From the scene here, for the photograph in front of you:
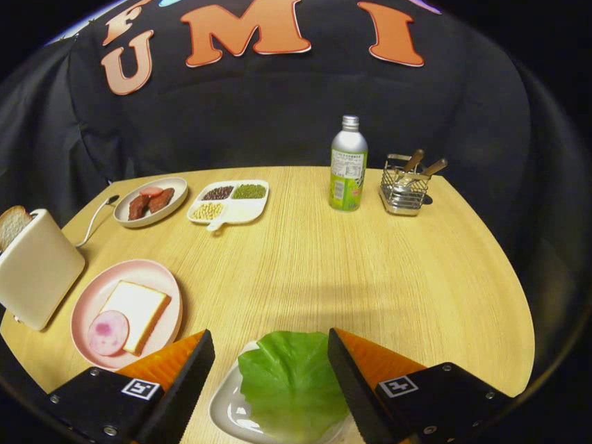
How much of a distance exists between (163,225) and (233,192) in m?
0.17

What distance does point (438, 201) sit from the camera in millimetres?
448

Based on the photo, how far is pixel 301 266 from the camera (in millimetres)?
319

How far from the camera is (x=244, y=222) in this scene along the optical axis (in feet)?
1.32

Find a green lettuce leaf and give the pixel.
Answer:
(290,382)

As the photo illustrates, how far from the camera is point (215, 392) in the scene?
154mm

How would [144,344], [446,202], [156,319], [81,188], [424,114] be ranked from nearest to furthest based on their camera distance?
1. [144,344]
2. [156,319]
3. [446,202]
4. [424,114]
5. [81,188]

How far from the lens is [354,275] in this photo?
0.986 feet

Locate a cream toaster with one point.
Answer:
(33, 267)

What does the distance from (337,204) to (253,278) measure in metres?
0.22

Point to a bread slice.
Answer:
(10, 225)

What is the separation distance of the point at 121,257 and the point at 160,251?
94 mm

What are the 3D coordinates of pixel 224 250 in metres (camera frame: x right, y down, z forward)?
(-0.116, 0.052, 0.353)

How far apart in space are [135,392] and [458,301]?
1.181ft

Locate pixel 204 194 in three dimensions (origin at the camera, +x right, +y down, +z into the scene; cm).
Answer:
(-21.0, -7.6, 49.7)

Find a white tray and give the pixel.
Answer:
(228, 412)

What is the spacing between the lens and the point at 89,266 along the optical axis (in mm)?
315

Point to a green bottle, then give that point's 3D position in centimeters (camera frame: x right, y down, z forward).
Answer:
[348, 165], at (8.7, -10.8, 35.8)

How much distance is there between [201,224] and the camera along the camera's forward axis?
1.361 ft

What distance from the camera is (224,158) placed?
2.440 ft

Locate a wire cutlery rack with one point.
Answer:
[406,187]

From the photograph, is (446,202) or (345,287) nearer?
(345,287)

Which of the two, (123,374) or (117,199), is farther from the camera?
(117,199)
